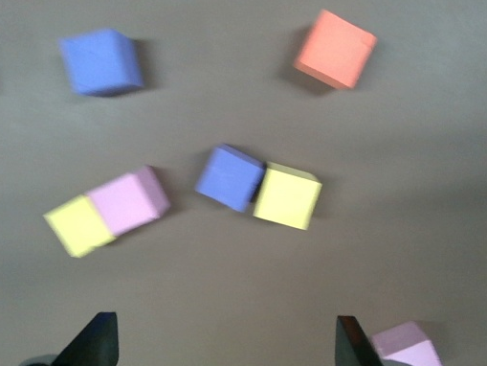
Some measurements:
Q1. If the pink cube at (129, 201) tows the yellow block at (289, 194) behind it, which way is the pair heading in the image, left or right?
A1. left

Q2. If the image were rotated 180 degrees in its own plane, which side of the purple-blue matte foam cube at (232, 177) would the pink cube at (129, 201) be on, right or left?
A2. right

